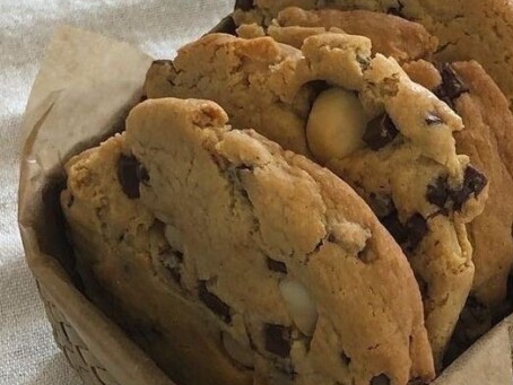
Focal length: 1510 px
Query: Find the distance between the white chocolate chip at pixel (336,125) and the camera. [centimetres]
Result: Close to 38.2 cm.
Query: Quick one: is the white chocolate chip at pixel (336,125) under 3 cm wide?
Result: Yes.
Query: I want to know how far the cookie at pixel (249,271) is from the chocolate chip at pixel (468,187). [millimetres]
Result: Looks like 59 mm.
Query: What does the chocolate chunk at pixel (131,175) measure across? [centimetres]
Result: That'd be about 0.8 cm.
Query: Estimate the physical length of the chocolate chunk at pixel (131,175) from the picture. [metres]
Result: It's 0.011 m long.
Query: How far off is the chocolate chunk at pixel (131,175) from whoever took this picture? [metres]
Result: That's 0.390 m.
